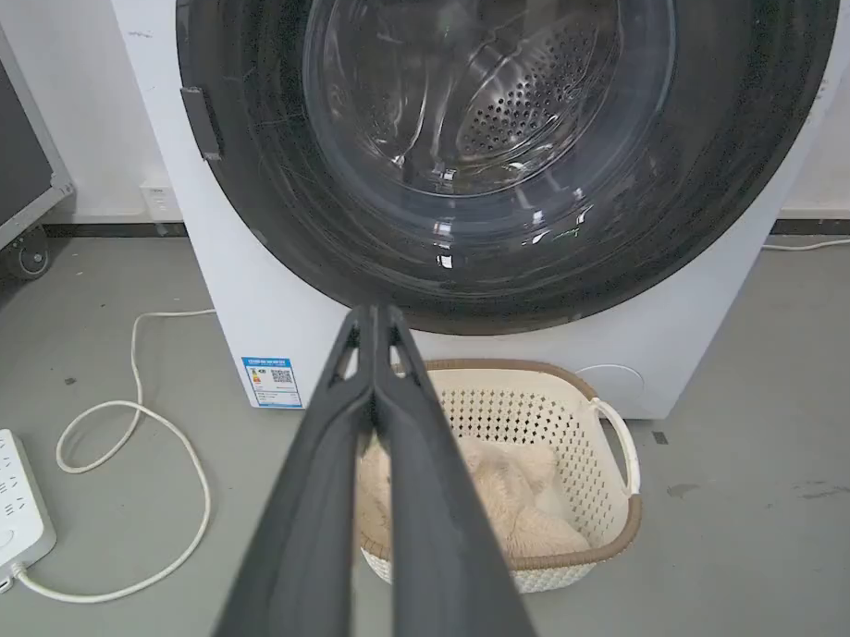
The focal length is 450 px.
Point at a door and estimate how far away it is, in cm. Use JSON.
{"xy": [261, 212], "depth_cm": 43.6}
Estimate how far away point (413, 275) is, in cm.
46.5
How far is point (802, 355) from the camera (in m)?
0.75
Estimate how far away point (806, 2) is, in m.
0.28
